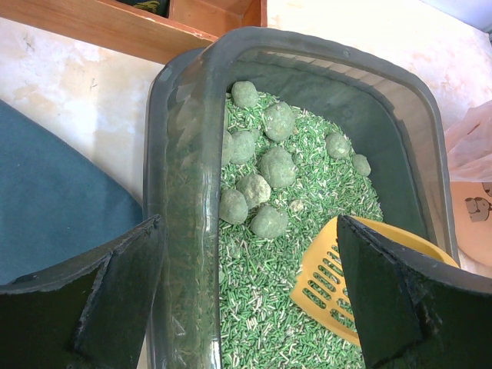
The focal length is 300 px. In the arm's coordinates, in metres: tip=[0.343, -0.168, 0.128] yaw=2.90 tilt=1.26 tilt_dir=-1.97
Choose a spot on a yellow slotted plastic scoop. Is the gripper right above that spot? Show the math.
Yellow slotted plastic scoop: pixel (318, 292)
Where the gripper would land: (203, 246)
Offset right in the picture ≈ 0.097 m
Offset up in the picture ≈ -0.031 m
Picture right, in the arm's axes = (cos(yaw), sin(yaw)) = (cos(2.90), sin(2.90)) = (-0.971, 0.239)
Picture up, in the arm's axes = (-sin(yaw), cos(yaw)) = (-0.239, -0.971)
Move = offset right · picture right + offset up · picture up = 0.097 · (-0.971, 0.239) + (-0.031) · (-0.239, -0.971) = (-0.087, 0.053) m
New position = tip + move = (0.343, -0.168) + (-0.087, 0.053) = (0.256, -0.115) m
Length of the move = √((-0.087)² + 0.053²) = 0.102 m
Lined up (within 0.02 m)? 0.102 ≥ 0.02, so no
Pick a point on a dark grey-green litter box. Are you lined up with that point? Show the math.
Dark grey-green litter box: pixel (381, 105)
Where the gripper would land: (203, 246)
Offset right in the picture ≈ 0.164 m
Offset up in the picture ≈ 0.148 m
Picture right, in the arm's axes = (cos(yaw), sin(yaw)) = (cos(2.90), sin(2.90)) = (-0.971, 0.239)
Picture up, in the arm's axes = (-sin(yaw), cos(yaw)) = (-0.239, -0.971)
Move = offset right · picture right + offset up · picture up = 0.164 · (-0.971, 0.239) + 0.148 · (-0.239, -0.971) = (-0.195, -0.105) m
New position = tip + move = (0.343, -0.168) + (-0.195, -0.105) = (0.148, -0.273) m
Length of the move = √((-0.195)² + (-0.105)²) = 0.221 m
Lined up (within 0.02 m)? 0.221 ≥ 0.02, so no
